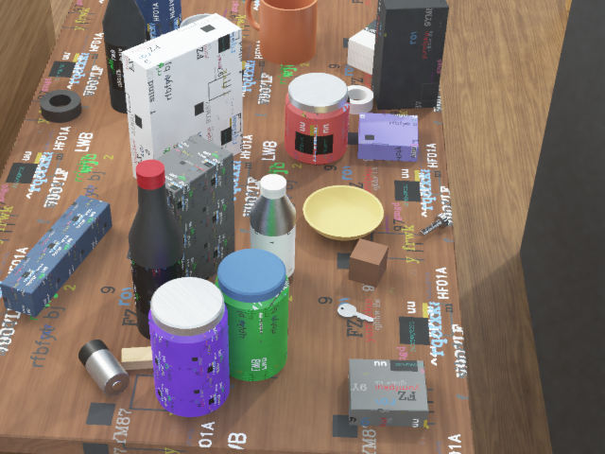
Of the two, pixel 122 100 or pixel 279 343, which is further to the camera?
pixel 122 100

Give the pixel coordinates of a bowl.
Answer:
(343, 212)

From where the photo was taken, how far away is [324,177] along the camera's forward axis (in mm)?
1513

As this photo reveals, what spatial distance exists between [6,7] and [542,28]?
1913 mm

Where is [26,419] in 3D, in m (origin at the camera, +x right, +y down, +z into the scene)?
(-0.297, 0.208, 1.176)

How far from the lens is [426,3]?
5.070 ft

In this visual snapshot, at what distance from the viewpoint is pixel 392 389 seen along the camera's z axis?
3.889ft

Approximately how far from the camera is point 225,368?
3.823 ft

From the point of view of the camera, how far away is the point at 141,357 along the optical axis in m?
1.229

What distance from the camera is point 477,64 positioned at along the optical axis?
3.144 m

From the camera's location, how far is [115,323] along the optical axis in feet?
4.231

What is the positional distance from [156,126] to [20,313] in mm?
296

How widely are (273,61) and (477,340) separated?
87.4 centimetres

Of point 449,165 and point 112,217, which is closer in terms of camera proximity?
point 112,217

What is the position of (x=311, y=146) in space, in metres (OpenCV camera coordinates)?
(0.012, -0.112, 1.506)

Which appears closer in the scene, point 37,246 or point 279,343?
point 279,343

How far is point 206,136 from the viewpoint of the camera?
1483 mm

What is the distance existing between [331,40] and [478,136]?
3.812 feet
